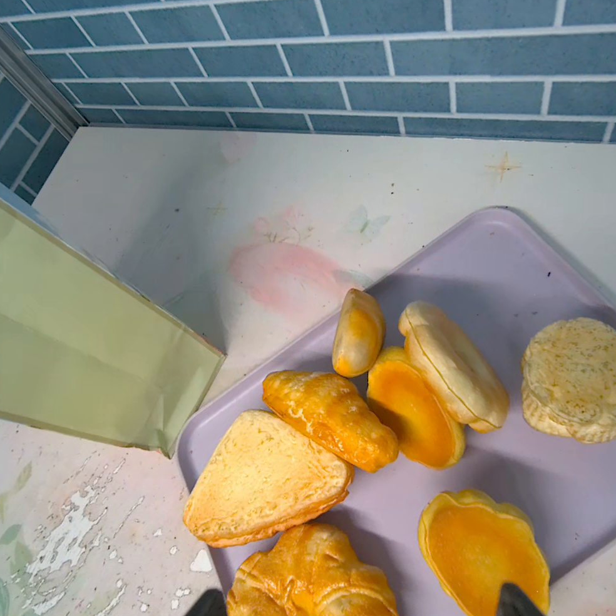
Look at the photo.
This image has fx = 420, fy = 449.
If someone said the glossy orange toy pastry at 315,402 is to the right of the round speckled bun at 587,386 in this photo, would they be right? Return JSON.
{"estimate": "no"}
Reading the objects left to right like words in a sentence, does the round speckled bun at 587,386 come after or before the pale round bun at 441,352? Return JSON.
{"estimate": "after"}
If this image were projected onto a thin translucent screen, which side of the glossy orange toy pastry would the pale round bun at 441,352 seem to be on, left or right, to someone standing behind the screen? Return JSON.
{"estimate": "left"}
